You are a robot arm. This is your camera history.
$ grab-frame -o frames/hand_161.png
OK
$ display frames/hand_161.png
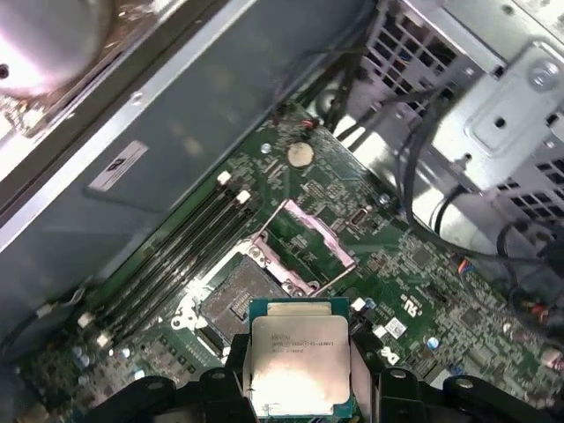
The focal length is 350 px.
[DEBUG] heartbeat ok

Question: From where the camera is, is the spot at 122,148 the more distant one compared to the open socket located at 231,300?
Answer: No.

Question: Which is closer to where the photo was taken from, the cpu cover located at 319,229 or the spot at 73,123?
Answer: The spot at 73,123.

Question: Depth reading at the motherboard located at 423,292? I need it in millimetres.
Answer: 268mm.

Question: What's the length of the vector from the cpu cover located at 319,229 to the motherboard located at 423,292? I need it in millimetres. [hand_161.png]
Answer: 93mm.

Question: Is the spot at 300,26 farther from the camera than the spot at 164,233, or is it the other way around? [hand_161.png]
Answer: The spot at 164,233.

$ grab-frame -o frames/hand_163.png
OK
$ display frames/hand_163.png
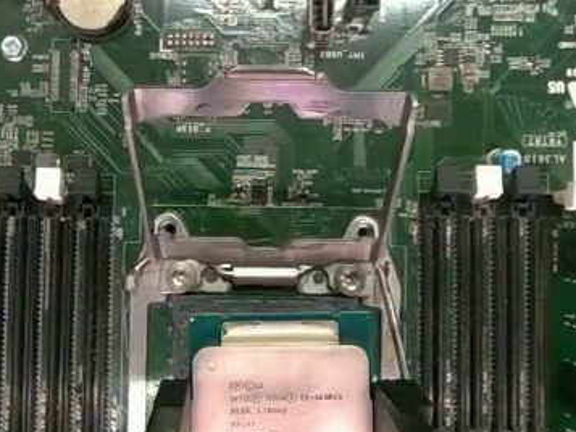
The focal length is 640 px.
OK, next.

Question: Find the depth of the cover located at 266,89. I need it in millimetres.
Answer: 128mm.

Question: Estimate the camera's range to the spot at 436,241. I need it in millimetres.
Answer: 184mm.

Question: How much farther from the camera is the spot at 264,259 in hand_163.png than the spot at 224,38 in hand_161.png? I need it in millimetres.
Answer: 43mm.

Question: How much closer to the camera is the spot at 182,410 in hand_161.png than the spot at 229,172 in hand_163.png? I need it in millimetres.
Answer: 83mm.

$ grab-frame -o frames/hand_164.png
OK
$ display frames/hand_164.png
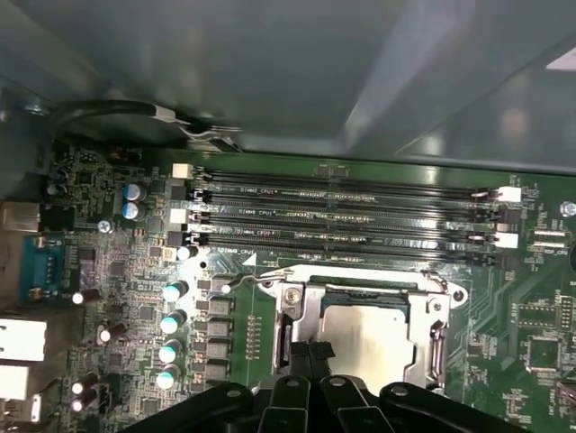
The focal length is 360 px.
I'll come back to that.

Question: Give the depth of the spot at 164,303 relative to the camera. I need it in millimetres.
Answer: 176mm.

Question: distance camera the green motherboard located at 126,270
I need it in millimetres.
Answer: 176mm.

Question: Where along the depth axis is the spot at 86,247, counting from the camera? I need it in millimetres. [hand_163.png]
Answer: 179mm.

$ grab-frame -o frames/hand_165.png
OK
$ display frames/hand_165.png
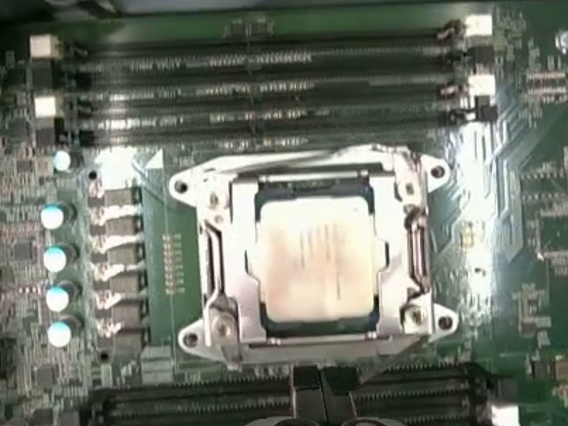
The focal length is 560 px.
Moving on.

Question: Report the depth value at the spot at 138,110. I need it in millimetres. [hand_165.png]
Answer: 200mm.

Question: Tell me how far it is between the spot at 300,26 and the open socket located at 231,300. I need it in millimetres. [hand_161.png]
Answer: 192mm.

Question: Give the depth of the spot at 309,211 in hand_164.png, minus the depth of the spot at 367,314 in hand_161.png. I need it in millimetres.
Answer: -74mm.

